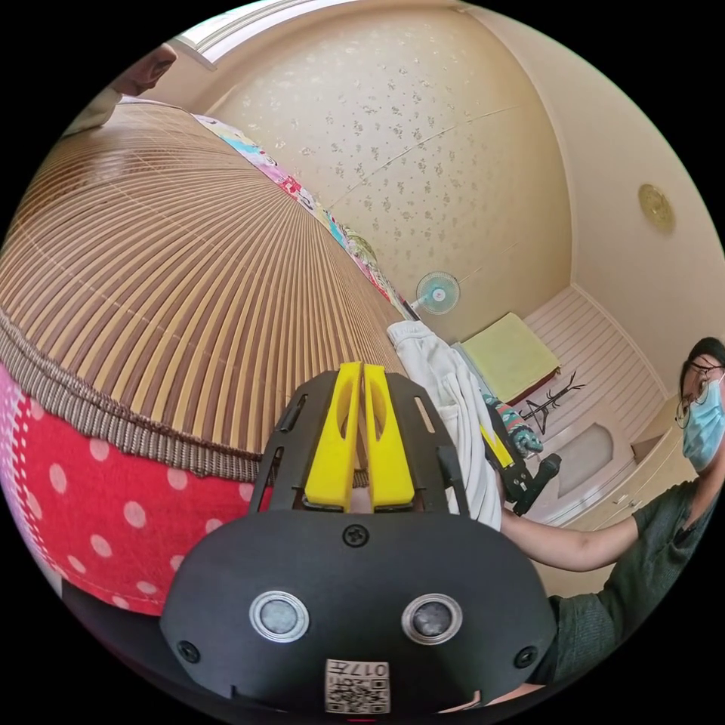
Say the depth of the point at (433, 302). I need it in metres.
roughly 1.906 m
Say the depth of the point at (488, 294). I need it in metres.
roughly 2.406 m
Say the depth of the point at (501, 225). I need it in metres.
roughly 1.685 m
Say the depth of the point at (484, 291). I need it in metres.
roughly 2.347 m
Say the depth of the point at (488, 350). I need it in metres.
roughly 2.716 m
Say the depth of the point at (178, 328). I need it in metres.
roughly 0.092 m
